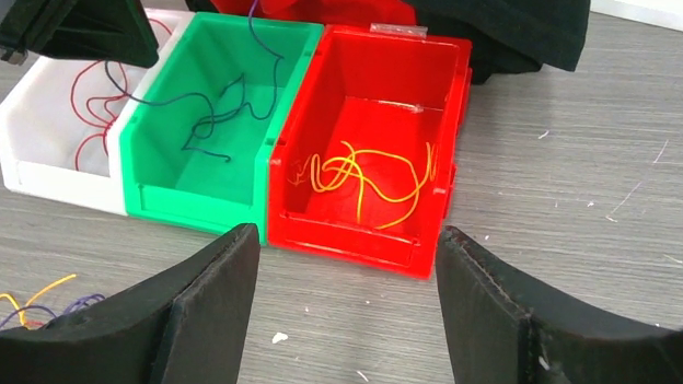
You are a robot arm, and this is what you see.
How distant is the green plastic bin at pixel column 203, row 206 from the gripper fingertips? 23 cm away.
Looking at the gripper, is the white plastic bin at pixel column 41, row 131 off to its left or its right? Going by the photo, left.
Along the approach direction, how far is the white plastic bin at pixel column 41, row 131 past the fingertips? About 21 cm, forward only.
